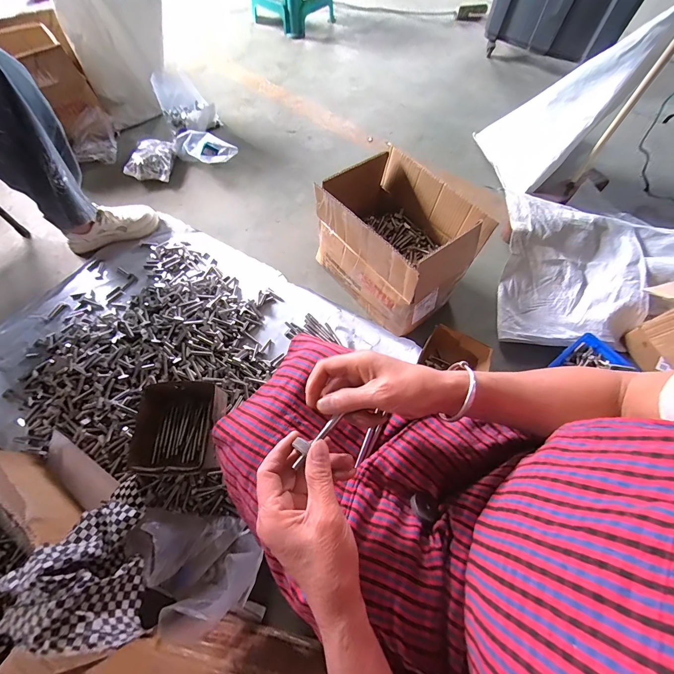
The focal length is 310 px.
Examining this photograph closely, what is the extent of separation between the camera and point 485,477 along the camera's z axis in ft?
1.136

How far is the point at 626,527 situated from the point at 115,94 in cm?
177.5

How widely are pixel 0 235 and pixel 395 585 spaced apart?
1437mm

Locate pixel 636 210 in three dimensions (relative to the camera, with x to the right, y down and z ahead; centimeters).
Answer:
(108.3, -45.7, 113.4)

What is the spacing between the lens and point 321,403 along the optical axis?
0.286m

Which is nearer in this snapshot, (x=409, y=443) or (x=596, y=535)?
(x=596, y=535)

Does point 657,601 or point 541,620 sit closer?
point 657,601

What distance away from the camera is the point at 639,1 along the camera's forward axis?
1505 mm

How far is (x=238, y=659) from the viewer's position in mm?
426

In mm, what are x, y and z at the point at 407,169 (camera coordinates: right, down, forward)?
(177, -419, 785)

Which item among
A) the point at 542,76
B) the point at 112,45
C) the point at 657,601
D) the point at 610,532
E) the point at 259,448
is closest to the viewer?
the point at 657,601

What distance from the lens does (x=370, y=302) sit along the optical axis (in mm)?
803

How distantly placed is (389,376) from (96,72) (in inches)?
63.55

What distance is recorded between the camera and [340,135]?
1281 millimetres

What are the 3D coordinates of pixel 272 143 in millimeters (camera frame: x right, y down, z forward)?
(-246, -741, 1202)

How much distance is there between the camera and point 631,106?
3.066 ft

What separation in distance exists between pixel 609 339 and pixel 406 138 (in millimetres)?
1054

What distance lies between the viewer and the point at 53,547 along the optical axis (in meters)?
0.460

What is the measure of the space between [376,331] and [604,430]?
61.2cm

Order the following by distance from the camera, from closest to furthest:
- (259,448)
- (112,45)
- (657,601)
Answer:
(657,601), (259,448), (112,45)

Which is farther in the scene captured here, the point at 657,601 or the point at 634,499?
the point at 634,499

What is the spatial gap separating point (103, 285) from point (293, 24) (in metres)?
1.606

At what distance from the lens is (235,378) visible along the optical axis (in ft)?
2.323
